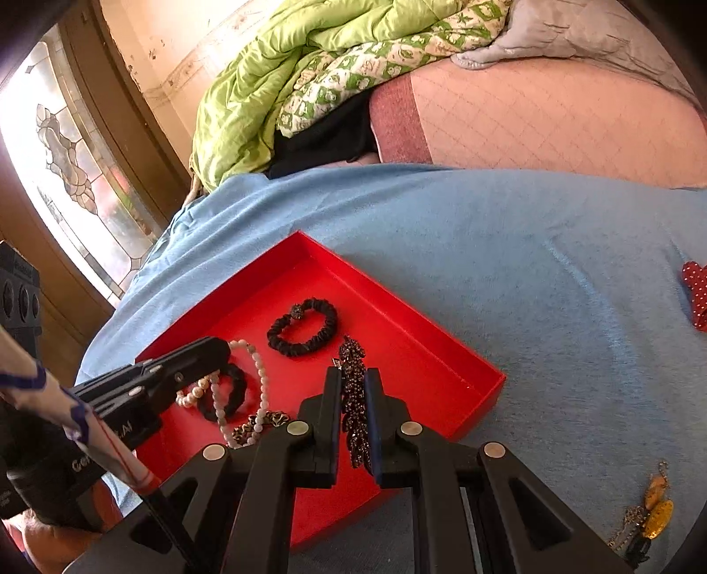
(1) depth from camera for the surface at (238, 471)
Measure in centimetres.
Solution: 6 centimetres
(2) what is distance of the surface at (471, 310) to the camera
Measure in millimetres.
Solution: 180 millimetres
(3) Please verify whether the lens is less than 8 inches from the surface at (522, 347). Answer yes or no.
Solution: yes
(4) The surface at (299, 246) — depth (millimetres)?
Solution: 277 millimetres
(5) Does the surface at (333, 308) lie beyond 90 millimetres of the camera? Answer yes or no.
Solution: yes
